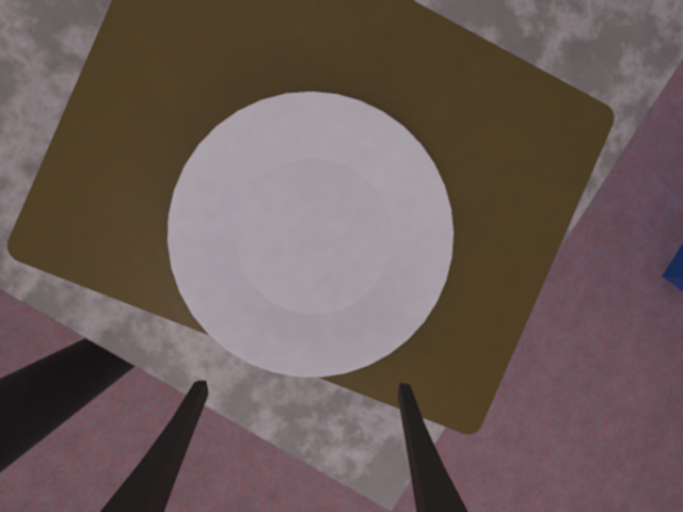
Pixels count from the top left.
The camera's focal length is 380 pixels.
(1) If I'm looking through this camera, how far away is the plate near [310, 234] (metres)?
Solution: Approximately 0.372 metres
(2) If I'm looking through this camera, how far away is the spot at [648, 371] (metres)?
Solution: Approximately 1.317 metres
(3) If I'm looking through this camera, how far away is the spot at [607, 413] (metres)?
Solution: Approximately 1.307 metres
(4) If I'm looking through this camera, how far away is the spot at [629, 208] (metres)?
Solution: Approximately 1.277 metres
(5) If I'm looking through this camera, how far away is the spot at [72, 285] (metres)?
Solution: Approximately 0.354 metres
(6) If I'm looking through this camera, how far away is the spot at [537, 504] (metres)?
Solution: Approximately 1.295 metres
